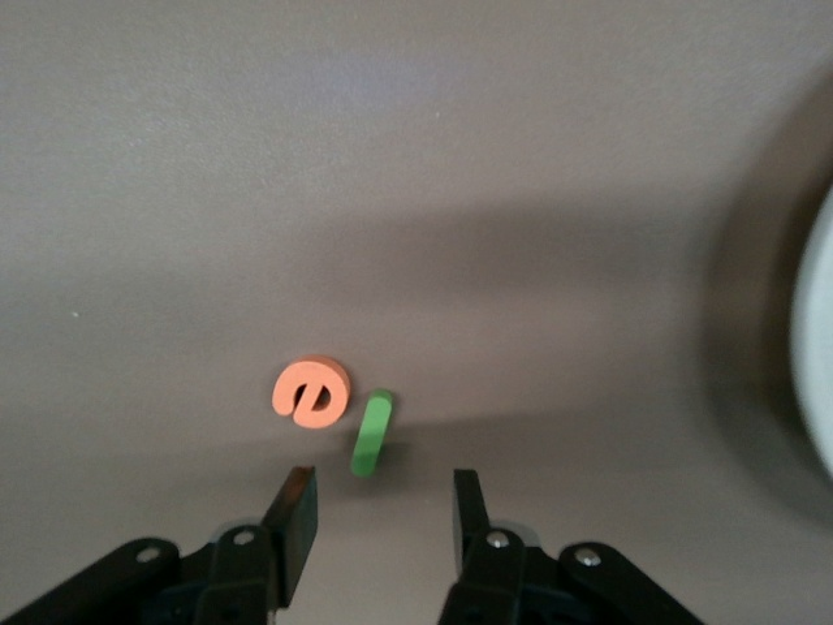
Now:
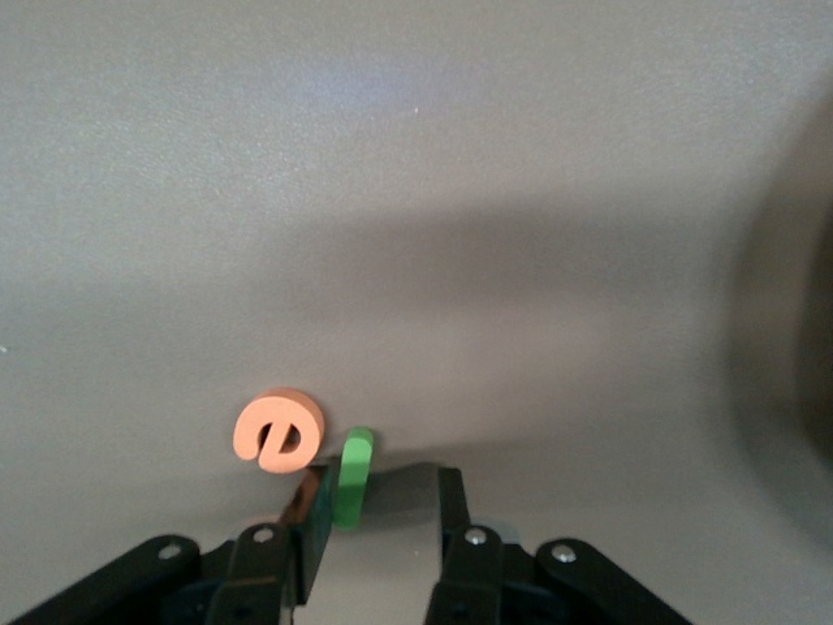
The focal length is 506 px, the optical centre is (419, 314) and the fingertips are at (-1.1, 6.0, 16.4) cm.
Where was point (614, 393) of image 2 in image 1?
[606, 372]
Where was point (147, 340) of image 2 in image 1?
[199, 309]
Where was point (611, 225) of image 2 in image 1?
[603, 218]
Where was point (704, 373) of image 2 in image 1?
[684, 355]
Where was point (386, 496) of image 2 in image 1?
[401, 451]
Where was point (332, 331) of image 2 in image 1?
[359, 305]
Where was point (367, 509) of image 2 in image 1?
[382, 464]
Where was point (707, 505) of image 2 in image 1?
[688, 474]
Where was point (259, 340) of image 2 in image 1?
[296, 311]
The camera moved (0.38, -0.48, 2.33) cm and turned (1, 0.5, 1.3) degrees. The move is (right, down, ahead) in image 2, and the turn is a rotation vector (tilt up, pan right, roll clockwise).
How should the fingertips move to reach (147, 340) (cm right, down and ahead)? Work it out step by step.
In image 1: (199, 309)
Lens distortion: small
Without the rotation = (199, 309) rotated by (-1, -0.5, -1.3) degrees = (194, 323)
Shift in x = 194 - 147 = 47 px
Pixels from centre = 194 - 419 = -225 px
Depth = (focal length × move right - pixels from centre × move ahead) / shift = (506 × 0.38 - (-225) × 2.33) / 47 = (192.28 - (-524.25)) / 47 = 716.53 / 47 = 15.2 cm
Right of the camera = (x - centre x) × depth / focal length = (147 - 419) × 15.2 / 506 = -8.2 cm
Down from the camera = (y - centre y) × depth / focal length = (340 - 314) × 15.2 / 506 = 0.8 cm
Offset = (right, down, depth) - fingertips = (-8.2, 0.8, 15.2) - (-1.1, 6.0, 16.4) = (-7.1, -5.2, -1.2) cm
Is that point where the fingertips would close? no
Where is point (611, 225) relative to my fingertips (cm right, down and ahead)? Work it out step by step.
In image 1: (603, 218)
Lens distortion: small
Without the rotation = (603, 218) rotated by (-1, -0.5, -1.3) degrees = (595, 223)
Shift in x = 595 - 611 = -16 px
Pixels from centre = 595 - 419 = 176 px
Depth = (focal length × move right - pixels from centre × move ahead) / shift = (506 × 0.38 - 176 × 2.33) / (-16) = (192.28 - 410.08) / (-16) = -217.8 / (-16) = 13.6 cm
Right of the camera = (x - centre x) × depth / focal length = (611 - 419) × 13.6 / 506 = 5.2 cm
Down from the camera = (y - centre y) × depth / focal length = (225 - 314) × 13.6 / 506 = -2.4 cm
Offset = (right, down, depth) - fingertips = (5.2, -2.4, 13.6) - (-1.1, 6.0, 16.4) = (6.3, -8.4, -2.8) cm
Is that point where the fingertips would close? no
